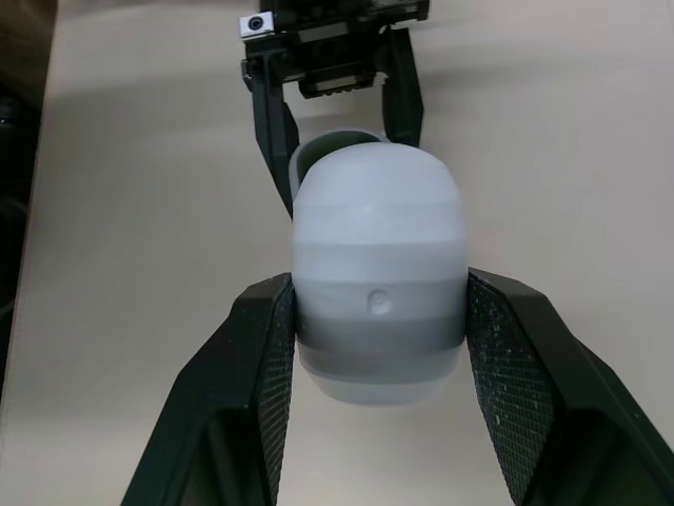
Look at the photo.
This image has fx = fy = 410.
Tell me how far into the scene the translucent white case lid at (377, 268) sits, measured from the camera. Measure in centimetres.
about 8.5 centimetres
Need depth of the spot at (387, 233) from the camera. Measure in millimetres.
about 86 millimetres
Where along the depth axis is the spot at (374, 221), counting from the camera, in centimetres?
about 8.6 centimetres
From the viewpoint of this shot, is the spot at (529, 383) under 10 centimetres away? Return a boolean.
true
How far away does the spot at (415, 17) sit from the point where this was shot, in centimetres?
about 16.0 centimetres
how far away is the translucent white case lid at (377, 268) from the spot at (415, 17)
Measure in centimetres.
about 12.4 centimetres
